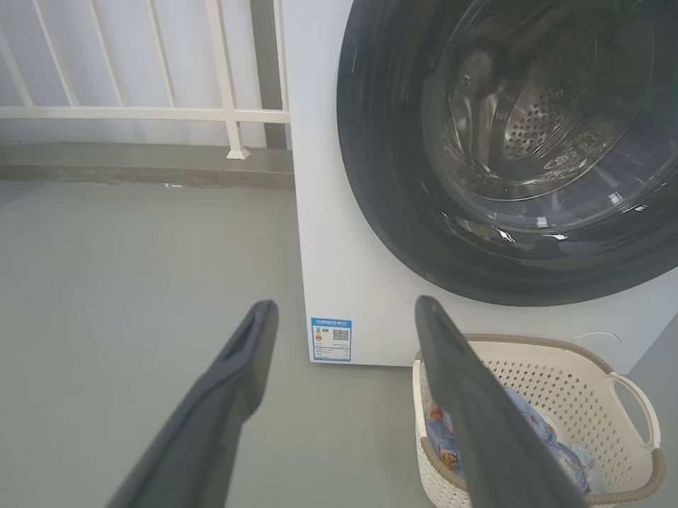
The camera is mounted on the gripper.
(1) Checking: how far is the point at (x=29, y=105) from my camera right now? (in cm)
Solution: ~111.9 cm
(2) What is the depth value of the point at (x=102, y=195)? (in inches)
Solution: ~44.1 in
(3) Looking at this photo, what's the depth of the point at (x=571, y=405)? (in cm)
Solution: ~50.5 cm
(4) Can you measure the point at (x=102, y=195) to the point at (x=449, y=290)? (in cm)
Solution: ~114.3 cm
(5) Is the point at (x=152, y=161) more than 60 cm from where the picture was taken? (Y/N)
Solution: Y
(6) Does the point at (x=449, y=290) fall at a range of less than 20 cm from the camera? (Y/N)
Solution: N
